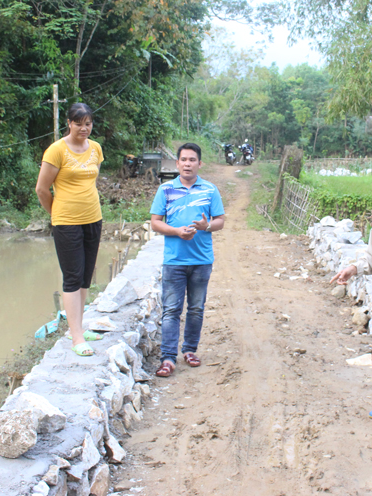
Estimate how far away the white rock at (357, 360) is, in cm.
460.5
